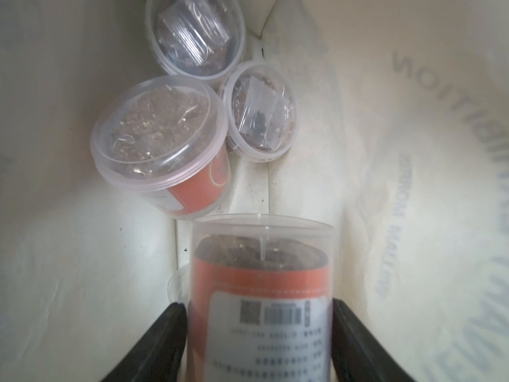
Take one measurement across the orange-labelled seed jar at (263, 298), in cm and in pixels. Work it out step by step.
Physical span ≈ 5.2 cm
Edges: (190, 297), (331, 300)
Span in pixels = √((331 - 190)² + (300 - 297)²) = 141 px
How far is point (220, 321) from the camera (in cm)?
6.7
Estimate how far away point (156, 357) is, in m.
0.067
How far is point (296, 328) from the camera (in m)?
0.067
